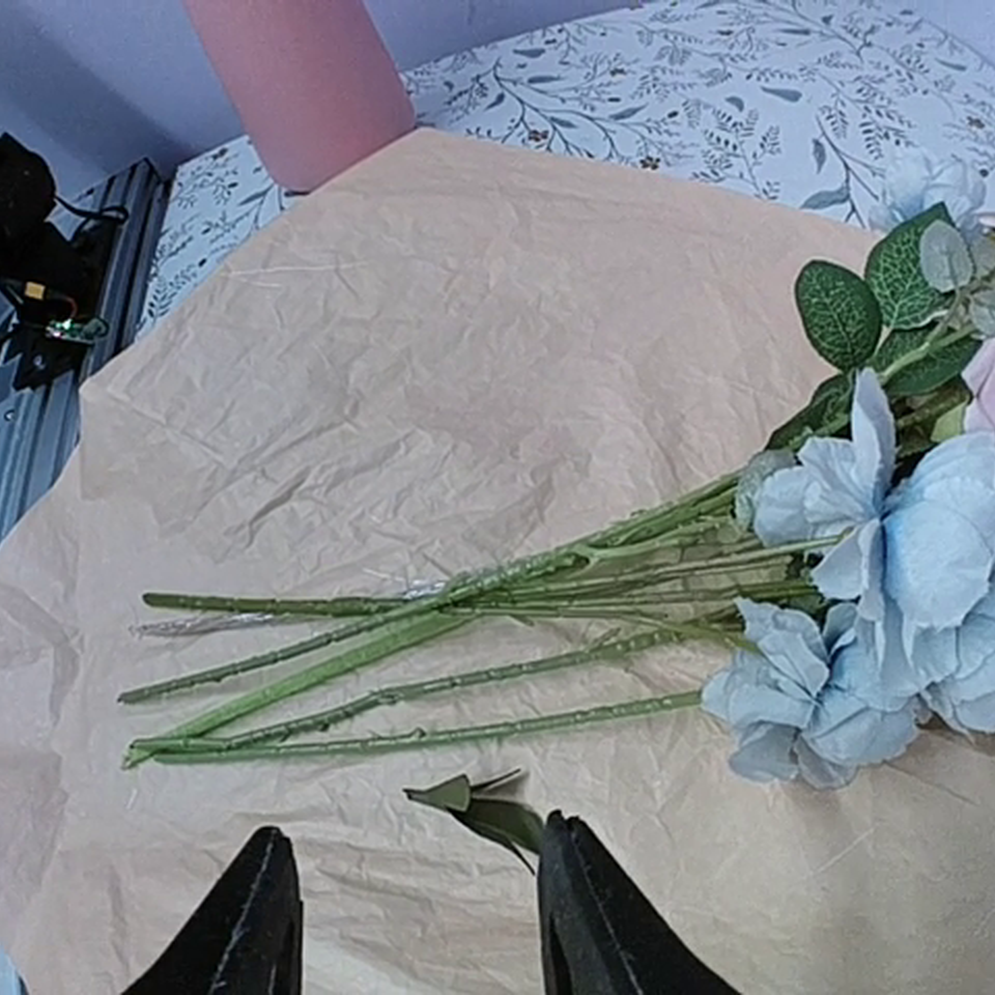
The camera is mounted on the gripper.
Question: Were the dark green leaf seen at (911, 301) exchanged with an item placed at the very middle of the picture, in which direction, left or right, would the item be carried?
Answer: right

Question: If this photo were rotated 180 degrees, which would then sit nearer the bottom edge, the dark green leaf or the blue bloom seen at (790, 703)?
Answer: the dark green leaf

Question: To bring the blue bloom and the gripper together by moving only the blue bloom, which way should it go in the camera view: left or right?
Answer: left

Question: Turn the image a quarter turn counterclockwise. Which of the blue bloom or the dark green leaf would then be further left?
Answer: the dark green leaf

